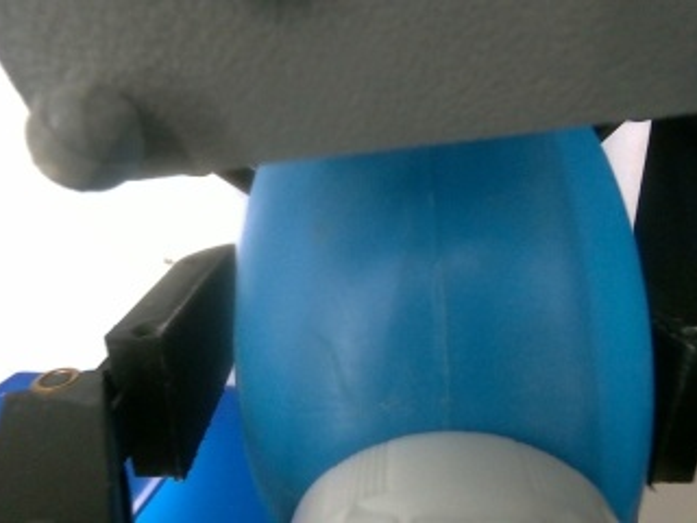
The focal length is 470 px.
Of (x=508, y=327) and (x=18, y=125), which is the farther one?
(x=18, y=125)

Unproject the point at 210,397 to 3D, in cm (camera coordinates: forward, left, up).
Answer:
(8.4, 2.5, -2.4)

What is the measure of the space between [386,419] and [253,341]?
0.85 inches

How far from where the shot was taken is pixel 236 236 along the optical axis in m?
0.271

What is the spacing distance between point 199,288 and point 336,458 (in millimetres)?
38

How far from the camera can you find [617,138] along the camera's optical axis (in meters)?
0.231

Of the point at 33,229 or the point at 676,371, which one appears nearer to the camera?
the point at 676,371

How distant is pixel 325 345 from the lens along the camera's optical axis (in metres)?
0.061

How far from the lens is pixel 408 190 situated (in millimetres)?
61

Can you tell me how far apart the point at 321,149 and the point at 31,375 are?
36.0cm

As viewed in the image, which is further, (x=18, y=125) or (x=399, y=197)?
(x=18, y=125)

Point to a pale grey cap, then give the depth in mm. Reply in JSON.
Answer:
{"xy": [451, 491], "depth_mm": 50}

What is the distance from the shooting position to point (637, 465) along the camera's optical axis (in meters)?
0.063

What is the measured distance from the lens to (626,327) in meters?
0.060

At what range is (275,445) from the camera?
6.5 centimetres

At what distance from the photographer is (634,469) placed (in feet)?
0.207

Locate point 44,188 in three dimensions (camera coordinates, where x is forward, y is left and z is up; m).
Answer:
(0.276, 0.179, 0.043)

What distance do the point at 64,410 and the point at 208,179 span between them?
8.49 inches
